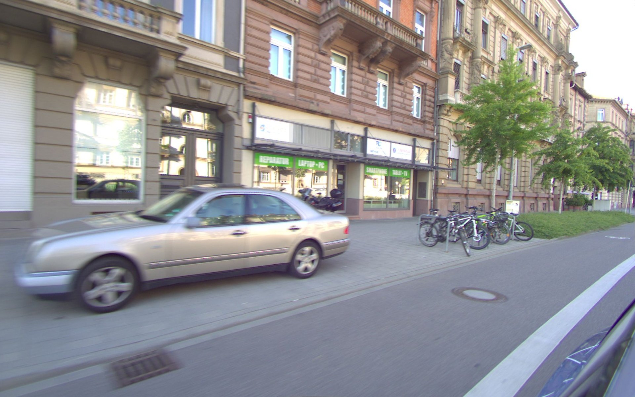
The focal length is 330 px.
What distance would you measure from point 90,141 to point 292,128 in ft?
21.0

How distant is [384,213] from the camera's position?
52.4 ft

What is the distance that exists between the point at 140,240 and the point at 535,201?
33523 millimetres

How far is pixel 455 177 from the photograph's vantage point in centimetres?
2112

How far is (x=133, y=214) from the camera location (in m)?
4.48

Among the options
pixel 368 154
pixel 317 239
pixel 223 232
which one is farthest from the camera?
pixel 368 154

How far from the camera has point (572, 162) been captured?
63.8ft

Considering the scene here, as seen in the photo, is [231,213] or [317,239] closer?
[231,213]

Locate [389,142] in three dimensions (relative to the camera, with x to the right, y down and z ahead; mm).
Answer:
(3712, -2441, 16023)

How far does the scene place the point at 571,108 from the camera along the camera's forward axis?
111 feet

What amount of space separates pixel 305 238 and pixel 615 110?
65.5 meters

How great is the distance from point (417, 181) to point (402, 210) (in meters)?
2.98

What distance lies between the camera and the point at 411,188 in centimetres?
1741

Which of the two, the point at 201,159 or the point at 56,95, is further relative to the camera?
the point at 201,159

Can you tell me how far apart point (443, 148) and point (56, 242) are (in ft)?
61.7

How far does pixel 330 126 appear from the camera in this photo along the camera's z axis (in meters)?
13.6

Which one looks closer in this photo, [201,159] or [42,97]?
[42,97]

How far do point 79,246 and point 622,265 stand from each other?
10066mm

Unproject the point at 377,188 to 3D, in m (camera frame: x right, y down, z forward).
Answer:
(3.34, -0.33, 16.95)

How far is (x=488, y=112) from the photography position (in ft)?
49.9

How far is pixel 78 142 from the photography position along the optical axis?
862cm

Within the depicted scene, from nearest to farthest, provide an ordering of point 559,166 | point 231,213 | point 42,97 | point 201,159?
point 231,213 → point 42,97 → point 201,159 → point 559,166

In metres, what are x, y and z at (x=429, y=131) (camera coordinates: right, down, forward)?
(6.39, -3.34, 18.08)
